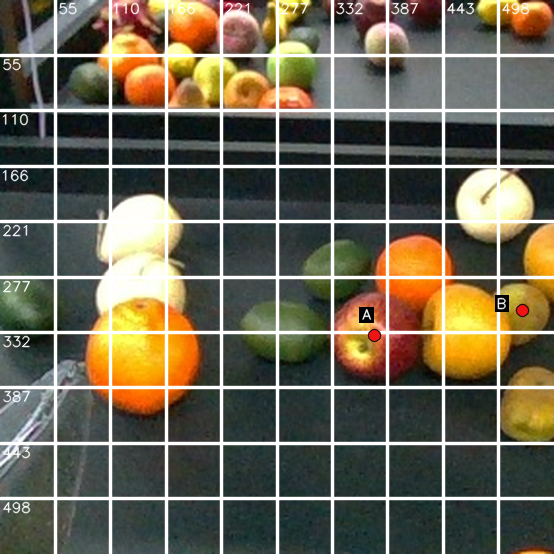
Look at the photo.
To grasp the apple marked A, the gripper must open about eight centimetres.
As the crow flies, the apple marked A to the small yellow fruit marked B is fifteen centimetres.
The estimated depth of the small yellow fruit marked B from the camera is seventy-four centimetres.
